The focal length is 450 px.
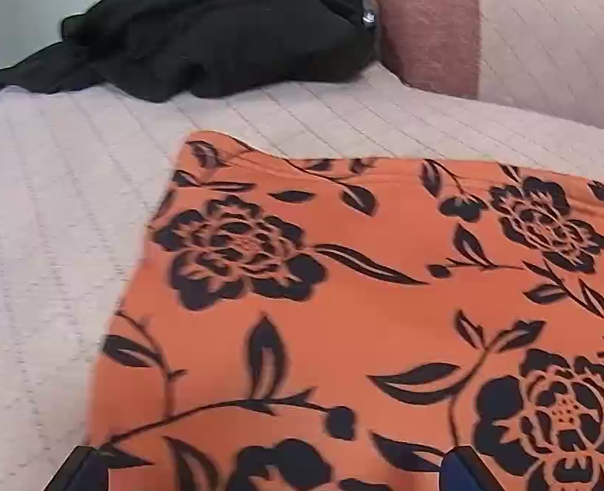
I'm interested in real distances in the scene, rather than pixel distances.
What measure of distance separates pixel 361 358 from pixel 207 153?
0.151 m

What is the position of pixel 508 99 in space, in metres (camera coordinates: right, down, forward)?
(0.223, -0.165, 0.432)

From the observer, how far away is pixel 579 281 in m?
0.187

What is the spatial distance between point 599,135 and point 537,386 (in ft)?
1.226

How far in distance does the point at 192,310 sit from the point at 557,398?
0.140 meters

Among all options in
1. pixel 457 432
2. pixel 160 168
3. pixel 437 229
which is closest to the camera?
pixel 457 432

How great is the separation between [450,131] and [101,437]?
335 millimetres

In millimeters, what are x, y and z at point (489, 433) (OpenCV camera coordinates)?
(62, 58, 126)

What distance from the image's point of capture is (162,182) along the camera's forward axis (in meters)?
0.296

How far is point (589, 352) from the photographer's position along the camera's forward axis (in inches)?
5.94

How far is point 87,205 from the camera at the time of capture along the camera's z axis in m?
0.283

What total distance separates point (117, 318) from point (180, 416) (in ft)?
0.175

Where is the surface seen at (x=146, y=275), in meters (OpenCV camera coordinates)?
(-0.066, 0.012, 0.183)

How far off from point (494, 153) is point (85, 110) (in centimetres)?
37.5

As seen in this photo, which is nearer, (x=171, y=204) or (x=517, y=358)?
(x=517, y=358)

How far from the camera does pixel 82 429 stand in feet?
0.537

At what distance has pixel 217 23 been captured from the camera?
0.366 m

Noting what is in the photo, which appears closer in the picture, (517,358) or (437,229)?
(517,358)

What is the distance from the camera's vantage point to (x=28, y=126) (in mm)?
395

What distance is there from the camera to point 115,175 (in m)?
0.308

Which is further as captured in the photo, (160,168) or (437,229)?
(160,168)

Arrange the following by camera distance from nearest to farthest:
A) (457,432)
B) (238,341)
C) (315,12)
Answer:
(457,432) < (238,341) < (315,12)

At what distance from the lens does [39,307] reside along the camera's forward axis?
21.7 cm
